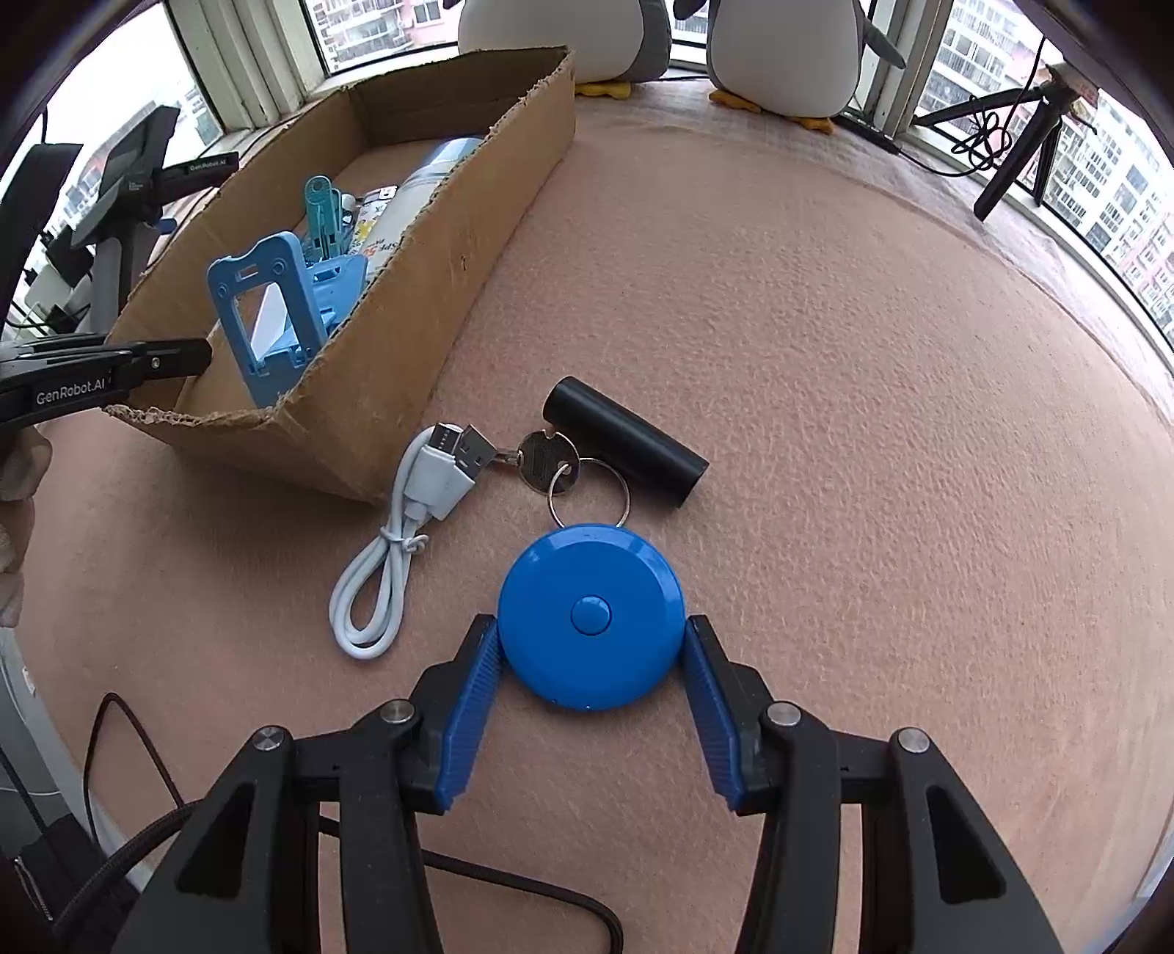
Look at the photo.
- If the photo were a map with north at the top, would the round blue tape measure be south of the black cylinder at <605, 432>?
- Yes.
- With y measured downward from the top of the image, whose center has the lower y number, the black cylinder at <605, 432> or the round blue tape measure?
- The black cylinder.
